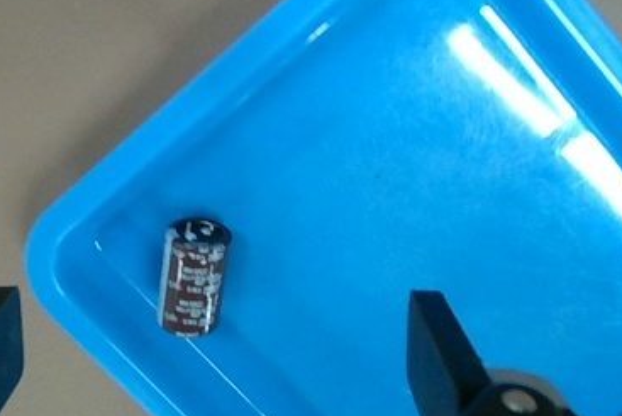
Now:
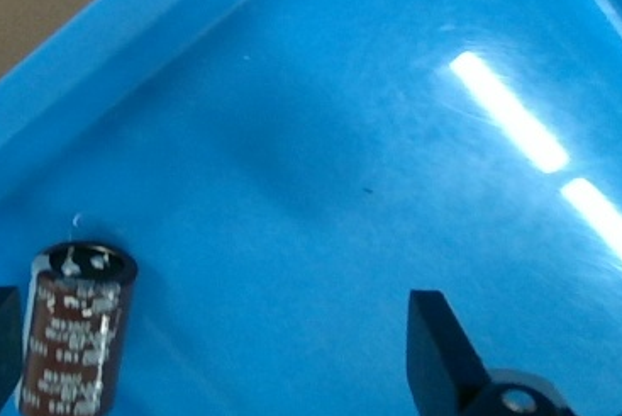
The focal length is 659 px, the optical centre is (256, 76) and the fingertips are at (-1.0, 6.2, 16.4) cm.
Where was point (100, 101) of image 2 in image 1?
[204, 129]
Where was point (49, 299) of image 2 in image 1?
[180, 255]
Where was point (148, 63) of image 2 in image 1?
[232, 104]
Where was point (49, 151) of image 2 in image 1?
[171, 162]
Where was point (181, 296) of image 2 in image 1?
[259, 250]
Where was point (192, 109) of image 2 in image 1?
[260, 129]
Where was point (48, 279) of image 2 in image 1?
[179, 242]
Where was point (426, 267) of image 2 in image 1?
[419, 224]
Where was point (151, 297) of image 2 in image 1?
[239, 252]
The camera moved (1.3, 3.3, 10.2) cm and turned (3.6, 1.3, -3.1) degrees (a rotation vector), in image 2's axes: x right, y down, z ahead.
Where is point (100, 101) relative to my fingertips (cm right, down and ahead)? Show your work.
Match in image 1: (204, 129)
Lens distortion: small
Corrected for the turn = (204, 129) rotated by (-3.6, -1.3, 3.1) degrees = (185, 168)
Disparity in x = 185 − 100 = 85 px
Pixels from centre = 185 − 256 = -71 px
Depth = (focal length × move right − pixels from centre × move ahead) / disparity = (659 × 1.3 − (-71) × 10.2) / 85 = (856.7 − (-724.2)) / 85 = 1580.9 / 85 = 18.6 cm
Right of the camera = (x − centre x) × depth / focal length = (100 − 256) × 18.6 / 659 = -4.4 cm
Down from the camera = (y − centre y) × depth / focal length = (101 − 76) × 18.6 / 659 = 0.7 cm
From the fingertips = (right, down, depth) − fingertips = (-4.4, 0.7, 18.6) − (-1.0, 6.2, 16.4) = (-3.4, -5.5, 2.2) cm
Is that point where the fingertips would close? no
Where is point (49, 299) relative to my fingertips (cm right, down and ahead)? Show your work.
Match in image 1: (180, 255)
Lens distortion: small
Corrected for the turn = (180, 255) rotated by (-3.6, -1.3, 3.1) degrees = (152, 296)
Disparity in x = 152 − 49 = 103 px
Pixels from centre = 152 − 256 = -104 px
Depth = (focal length × move right − pixels from centre × move ahead) / disparity = (659 × 1.3 − (-104) × 10.2) / 103 = (856.7 − (-1060.8)) / 103 = 1917.5 / 103 = 18.6 cm
Right of the camera = (x − centre x) × depth / focal length = (49 − 256) × 18.6 / 659 = -5.8 cm
Down from the camera = (y − centre y) × depth / focal length = (299 − 76) × 18.6 / 659 = 6.3 cm
From the fingertips = (right, down, depth) − fingertips = (-5.8, 6.3, 18.6) − (-1.0, 6.2, 16.4) = (-4.8, 0.1, 2.2) cm
Is that point where the fingertips would close? no
